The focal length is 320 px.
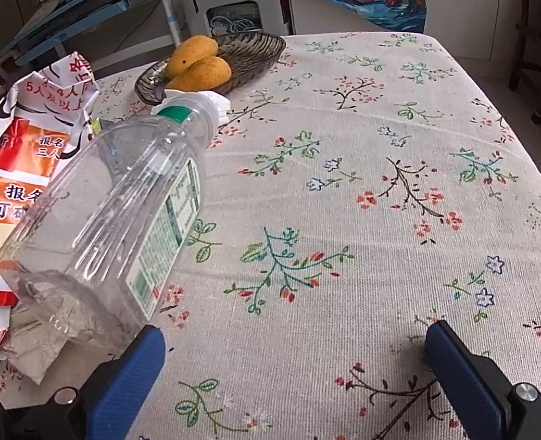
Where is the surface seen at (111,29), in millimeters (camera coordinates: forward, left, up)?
(1167, 755, 896)

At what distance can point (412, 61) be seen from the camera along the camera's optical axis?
9.75 inches

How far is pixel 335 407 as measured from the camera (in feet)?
0.313

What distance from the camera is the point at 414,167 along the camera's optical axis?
162mm

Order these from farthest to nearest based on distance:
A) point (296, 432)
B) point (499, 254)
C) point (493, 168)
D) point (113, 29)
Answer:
1. point (113, 29)
2. point (493, 168)
3. point (499, 254)
4. point (296, 432)

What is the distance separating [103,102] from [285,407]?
1.171ft

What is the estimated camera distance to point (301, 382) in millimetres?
105

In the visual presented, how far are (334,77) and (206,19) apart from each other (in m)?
1.026

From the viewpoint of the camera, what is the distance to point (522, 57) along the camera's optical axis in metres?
0.827

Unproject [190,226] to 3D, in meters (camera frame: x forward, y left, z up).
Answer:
(0.158, 0.040, -0.003)

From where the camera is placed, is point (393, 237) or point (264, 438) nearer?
point (264, 438)

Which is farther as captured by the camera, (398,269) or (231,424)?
(398,269)

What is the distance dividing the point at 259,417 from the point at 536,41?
4.366 ft

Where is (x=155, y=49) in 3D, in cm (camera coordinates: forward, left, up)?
(122.9, 52.5, 76.8)

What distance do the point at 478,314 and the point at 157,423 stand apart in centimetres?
13.5

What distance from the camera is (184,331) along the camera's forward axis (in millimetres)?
128

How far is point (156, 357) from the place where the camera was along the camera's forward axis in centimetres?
10.1

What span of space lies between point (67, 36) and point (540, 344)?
1.286 m

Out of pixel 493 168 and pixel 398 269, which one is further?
pixel 493 168

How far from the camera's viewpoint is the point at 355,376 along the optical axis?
102mm

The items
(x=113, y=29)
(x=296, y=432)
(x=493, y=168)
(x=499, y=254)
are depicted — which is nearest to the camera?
(x=296, y=432)

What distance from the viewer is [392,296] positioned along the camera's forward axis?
0.389 ft

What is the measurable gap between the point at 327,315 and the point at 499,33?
135.9cm
